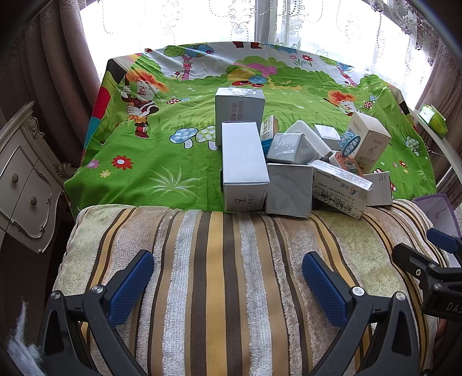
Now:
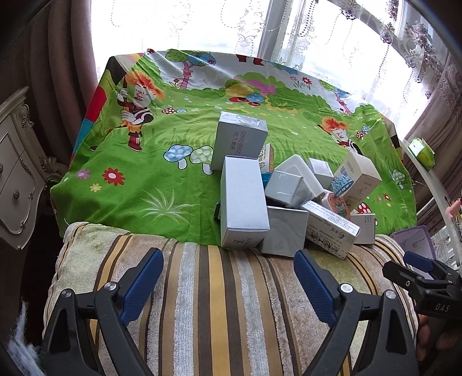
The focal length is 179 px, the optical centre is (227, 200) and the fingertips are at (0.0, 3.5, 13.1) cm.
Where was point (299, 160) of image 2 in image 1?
[303, 124]
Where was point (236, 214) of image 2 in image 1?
[233, 171]
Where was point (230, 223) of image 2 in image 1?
[227, 179]
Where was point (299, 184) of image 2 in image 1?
[301, 141]
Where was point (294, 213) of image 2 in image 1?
[296, 168]
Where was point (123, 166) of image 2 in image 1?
[131, 152]
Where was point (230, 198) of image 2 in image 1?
[227, 157]
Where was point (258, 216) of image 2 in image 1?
[256, 171]
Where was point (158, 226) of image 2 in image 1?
[165, 200]
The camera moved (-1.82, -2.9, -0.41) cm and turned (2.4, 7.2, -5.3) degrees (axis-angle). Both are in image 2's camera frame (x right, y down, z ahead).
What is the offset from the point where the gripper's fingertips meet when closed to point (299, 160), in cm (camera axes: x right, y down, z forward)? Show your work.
Match in image 1: (303, 124)
Lens distortion: too large to triangulate
Estimated depth ≈ 24.6 cm
Right of the camera ≈ 10.7 cm
Down from the camera ≈ -6.0 cm
From the fingertips = (right, down, depth) - fingertips = (10.7, -6.0, 24.6) - (0.0, 3.5, 13.1) = (10.7, -9.5, 11.5) cm
Between the fingers? no
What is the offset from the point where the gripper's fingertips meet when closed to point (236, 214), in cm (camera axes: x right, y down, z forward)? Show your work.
Match in image 1: (233, 171)
Lens distortion: small
Corrected for the turn = (233, 171) rotated by (-2.4, -7.2, 5.3) degrees = (213, 178)
Parallax in y = 178 - 214 = -36 px
Pixels from centre = 178 - 200 = -22 px
Depth = (focal length * move down - pixels from centre * move ahead) / parallax = (179 * (-2.9) - (-22) * (-0.41)) / (-36) = (-519.1 - 9.02) / (-36) = -528.12 / (-36) = 14.7 cm
Right of the camera = (x - centre x) * depth / focal length = (236 - 227) * 14.7 / 179 = 0.7 cm
Down from the camera = (y - centre y) * depth / focal length = (214 - 200) * 14.7 / 179 = 1.1 cm
From the fingertips = (right, down, depth) - fingertips = (0.7, 1.1, 14.7) - (0.0, 3.5, 13.1) = (0.7, -2.4, 1.6) cm
Between the fingers? no
